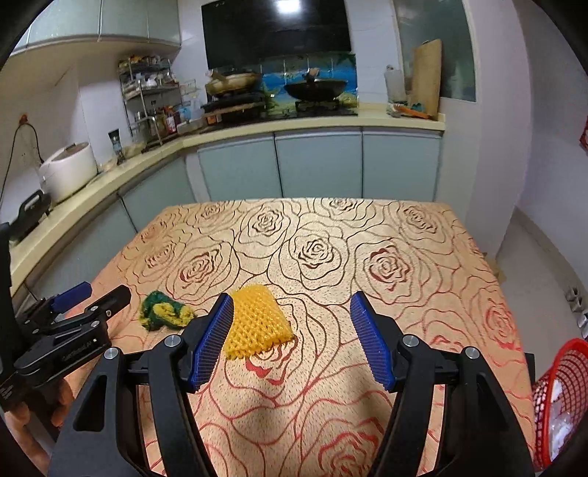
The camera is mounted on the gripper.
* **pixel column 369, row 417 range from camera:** 13.0 centimetres.
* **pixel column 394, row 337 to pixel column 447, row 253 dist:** 25.7 centimetres.
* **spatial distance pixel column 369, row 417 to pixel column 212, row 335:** 14.3 centimetres.
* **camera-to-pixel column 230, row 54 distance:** 95.4 centimetres.
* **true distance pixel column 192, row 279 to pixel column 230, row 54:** 134.6 centimetres.
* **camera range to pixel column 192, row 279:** 28.5 centimetres.
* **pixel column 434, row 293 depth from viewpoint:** 21.6 centimetres.
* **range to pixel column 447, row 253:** 26.3 centimetres.
